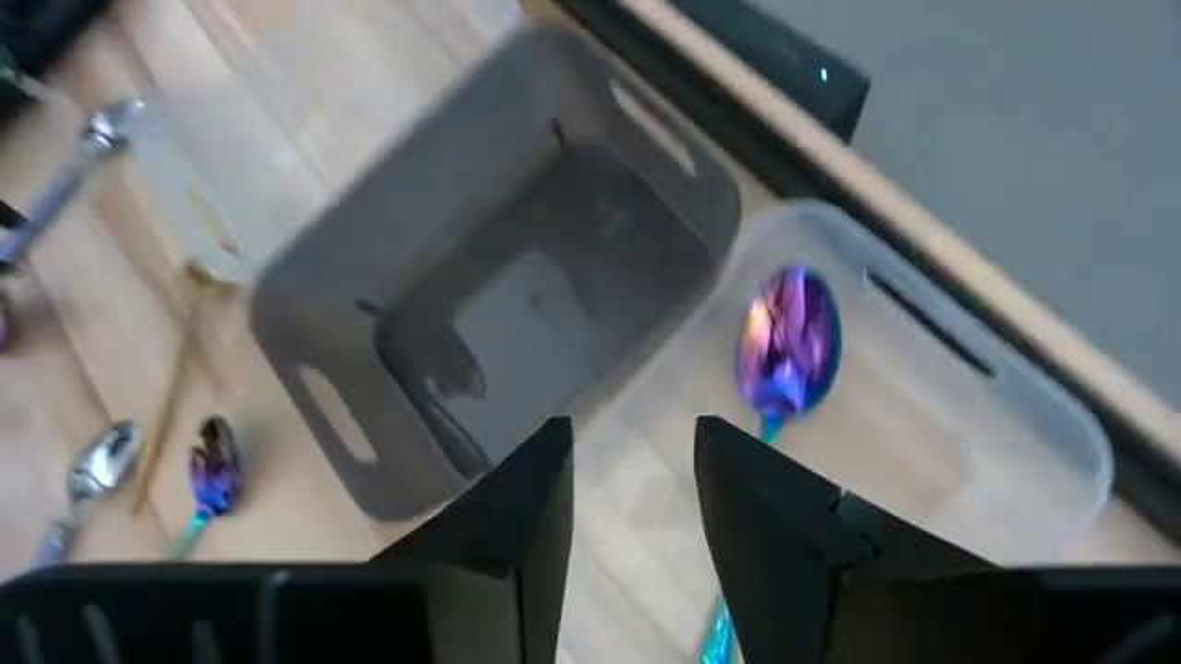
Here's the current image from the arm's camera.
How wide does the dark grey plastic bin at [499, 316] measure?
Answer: 20.1 centimetres
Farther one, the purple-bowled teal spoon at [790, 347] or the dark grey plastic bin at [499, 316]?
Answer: The dark grey plastic bin
